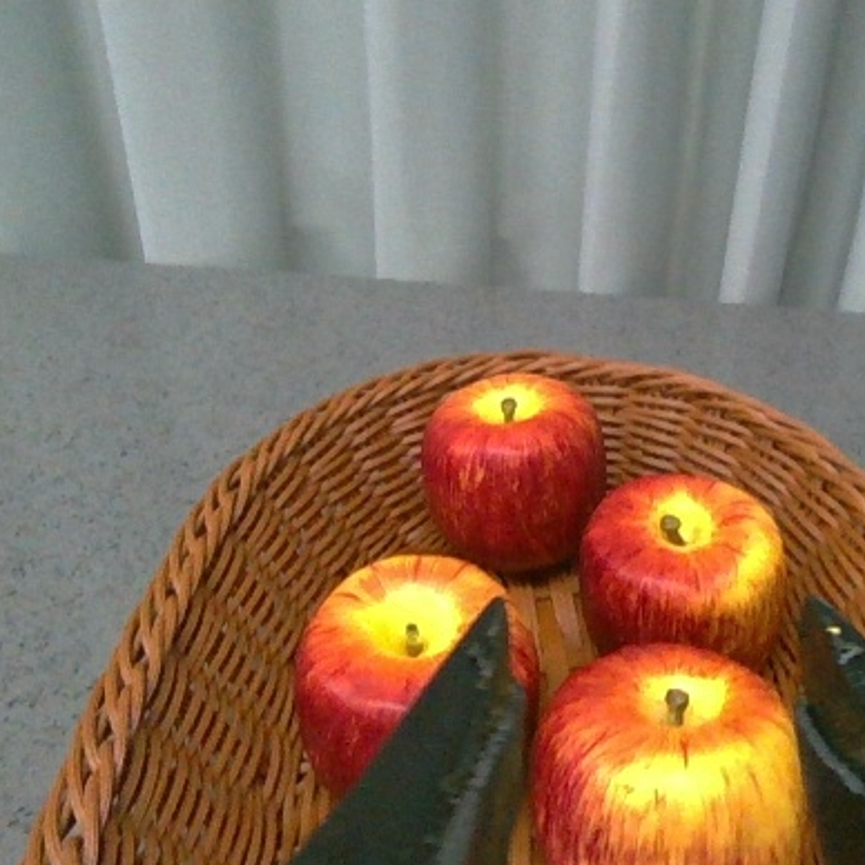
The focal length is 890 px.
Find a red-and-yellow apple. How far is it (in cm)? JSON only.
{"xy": [681, 549], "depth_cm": 27.7}
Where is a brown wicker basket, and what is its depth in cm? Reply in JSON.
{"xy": [186, 794], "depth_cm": 23.1}
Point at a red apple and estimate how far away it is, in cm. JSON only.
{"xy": [393, 620], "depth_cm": 24.1}
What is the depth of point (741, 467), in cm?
35.6
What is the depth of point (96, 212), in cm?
65.7
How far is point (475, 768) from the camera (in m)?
0.073
